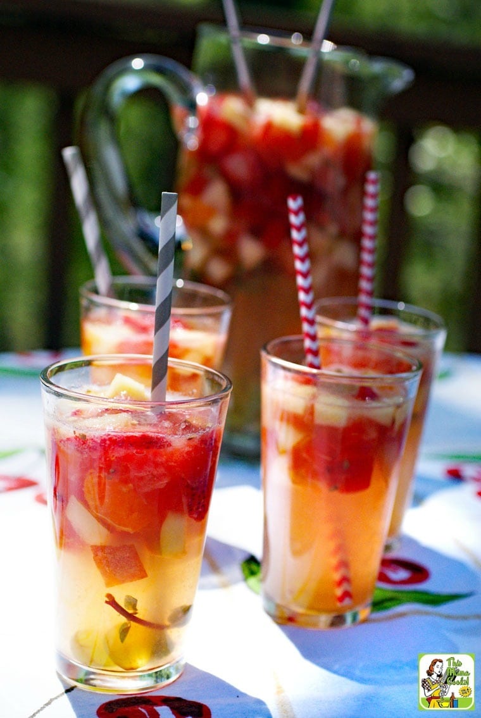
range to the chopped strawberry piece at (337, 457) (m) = 0.592
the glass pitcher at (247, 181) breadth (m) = 0.162
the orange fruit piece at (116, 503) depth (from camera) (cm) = 52.6
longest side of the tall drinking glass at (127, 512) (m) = 0.136
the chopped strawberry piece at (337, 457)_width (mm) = 30
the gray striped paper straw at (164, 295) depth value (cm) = 55.2
